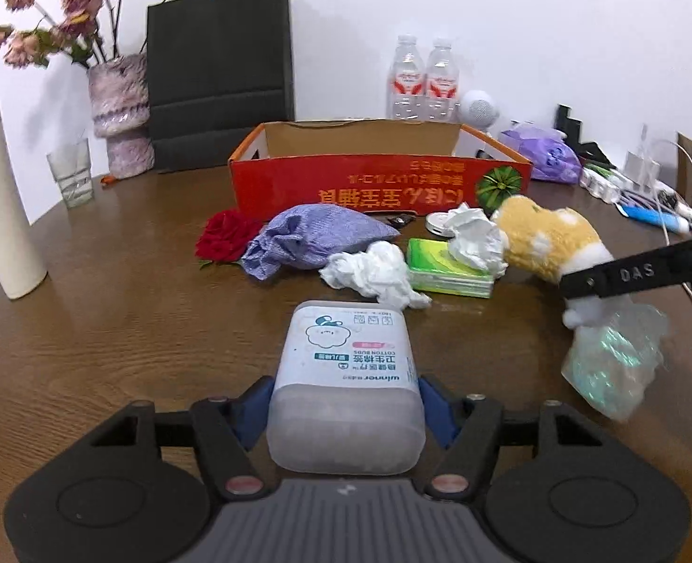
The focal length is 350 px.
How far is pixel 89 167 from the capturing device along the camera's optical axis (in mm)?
472

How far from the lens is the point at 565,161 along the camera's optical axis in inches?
19.18

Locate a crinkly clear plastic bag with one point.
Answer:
[614,357]

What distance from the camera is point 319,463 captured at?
0.12 m

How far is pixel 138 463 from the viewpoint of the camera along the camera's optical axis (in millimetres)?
57

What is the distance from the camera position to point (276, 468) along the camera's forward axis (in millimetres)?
144

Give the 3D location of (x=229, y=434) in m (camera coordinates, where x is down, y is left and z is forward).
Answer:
(0.037, 0.029, 0.077)

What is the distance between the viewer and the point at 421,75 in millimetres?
540

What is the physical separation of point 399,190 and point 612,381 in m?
0.26

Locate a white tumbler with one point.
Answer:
(2,196)

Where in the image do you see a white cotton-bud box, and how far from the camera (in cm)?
[346,371], 12.7 cm

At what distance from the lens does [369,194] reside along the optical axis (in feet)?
1.13

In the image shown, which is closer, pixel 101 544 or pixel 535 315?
pixel 101 544

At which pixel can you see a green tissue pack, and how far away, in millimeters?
(444, 272), 244 millimeters

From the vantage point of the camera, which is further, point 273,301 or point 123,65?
point 123,65

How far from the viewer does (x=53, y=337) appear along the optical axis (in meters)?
0.21

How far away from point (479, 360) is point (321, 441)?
0.13 m

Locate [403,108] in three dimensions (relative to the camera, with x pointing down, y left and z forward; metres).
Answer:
(-0.315, -0.103, 0.579)

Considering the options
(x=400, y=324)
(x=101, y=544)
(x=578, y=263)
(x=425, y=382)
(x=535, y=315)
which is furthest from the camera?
(x=535, y=315)

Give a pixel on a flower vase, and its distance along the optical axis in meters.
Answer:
[119,111], 0.471 meters

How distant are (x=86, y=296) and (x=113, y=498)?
11.34 inches

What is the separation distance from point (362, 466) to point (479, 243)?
0.599 ft

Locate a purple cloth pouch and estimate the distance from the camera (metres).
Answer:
(313,239), 0.255 metres
